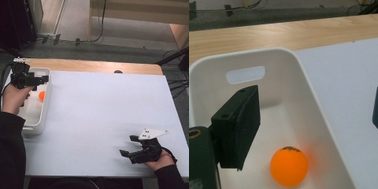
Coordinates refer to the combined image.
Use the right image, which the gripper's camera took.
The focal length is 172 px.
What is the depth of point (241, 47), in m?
0.326
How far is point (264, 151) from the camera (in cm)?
21.1
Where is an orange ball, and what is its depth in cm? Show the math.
Pixel: (289, 166)
Edges: (275, 152), (302, 180)
Size in pixels = √((302 - 275)² + (180 - 152)²) = 39 px
Actual size ≈ 4.2 cm
Depth = focal length · actual size / size in pixels = 172 · 4.2 / 39 = 18.5 cm
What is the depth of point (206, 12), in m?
1.485
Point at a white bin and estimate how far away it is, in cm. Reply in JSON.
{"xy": [317, 104], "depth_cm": 14.5}
